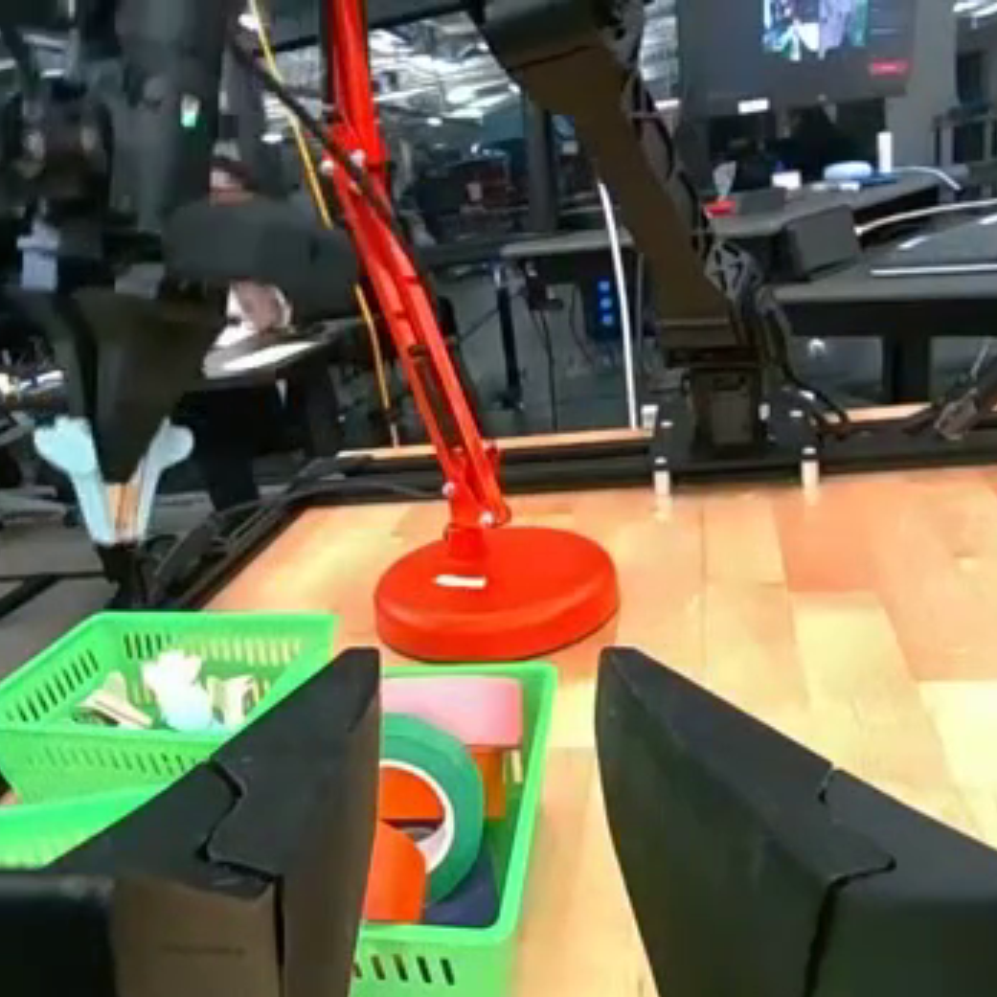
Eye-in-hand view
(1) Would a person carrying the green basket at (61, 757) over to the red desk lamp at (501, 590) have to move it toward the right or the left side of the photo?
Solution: right
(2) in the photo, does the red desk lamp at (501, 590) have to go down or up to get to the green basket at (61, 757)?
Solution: down
